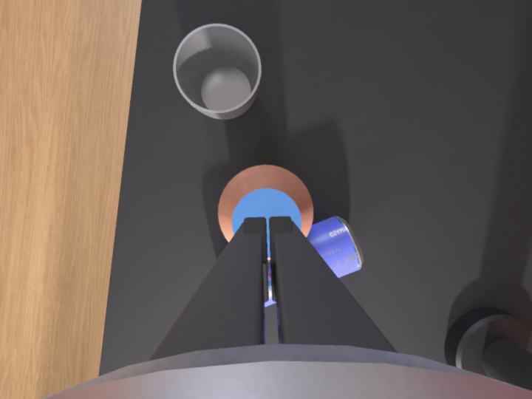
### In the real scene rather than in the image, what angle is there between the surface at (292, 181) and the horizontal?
63°

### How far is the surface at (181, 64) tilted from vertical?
3°

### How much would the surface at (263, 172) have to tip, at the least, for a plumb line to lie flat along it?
27°

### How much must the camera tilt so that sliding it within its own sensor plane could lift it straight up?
87°

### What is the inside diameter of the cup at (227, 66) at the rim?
7 centimetres

